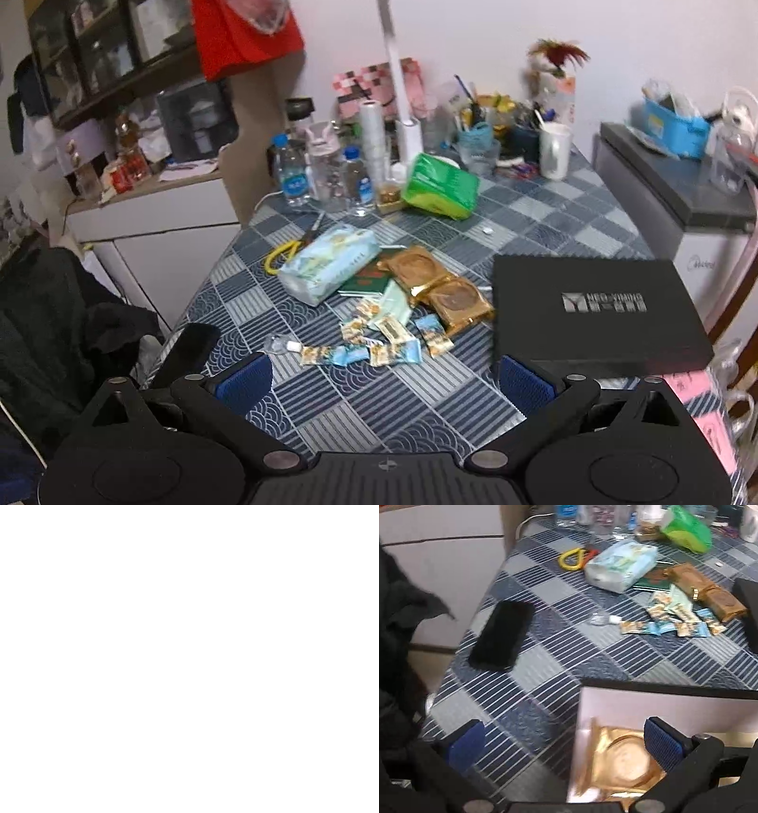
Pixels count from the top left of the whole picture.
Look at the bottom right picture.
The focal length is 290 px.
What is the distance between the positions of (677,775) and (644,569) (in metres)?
0.555

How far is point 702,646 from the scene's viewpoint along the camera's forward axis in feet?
1.582

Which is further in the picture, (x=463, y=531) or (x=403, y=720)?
(x=463, y=531)

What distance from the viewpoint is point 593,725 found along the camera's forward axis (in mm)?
314

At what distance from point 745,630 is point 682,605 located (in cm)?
14.2

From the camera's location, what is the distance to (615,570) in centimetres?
53.6

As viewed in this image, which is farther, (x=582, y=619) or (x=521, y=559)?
(x=521, y=559)

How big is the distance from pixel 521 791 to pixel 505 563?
1.693ft

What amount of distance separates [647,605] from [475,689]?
1.160ft

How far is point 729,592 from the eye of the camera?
1.953ft

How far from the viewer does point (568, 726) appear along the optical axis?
1.271 ft

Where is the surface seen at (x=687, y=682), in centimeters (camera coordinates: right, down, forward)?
(18.6, 3.7, 43.2)

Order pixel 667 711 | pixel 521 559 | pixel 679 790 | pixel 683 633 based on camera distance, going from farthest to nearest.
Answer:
pixel 521 559, pixel 683 633, pixel 667 711, pixel 679 790

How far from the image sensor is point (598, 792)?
30.4 cm

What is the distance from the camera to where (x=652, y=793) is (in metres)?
0.067

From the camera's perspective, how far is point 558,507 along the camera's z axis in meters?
0.751

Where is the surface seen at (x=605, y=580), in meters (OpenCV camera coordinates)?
(0.071, -0.153, 0.558)
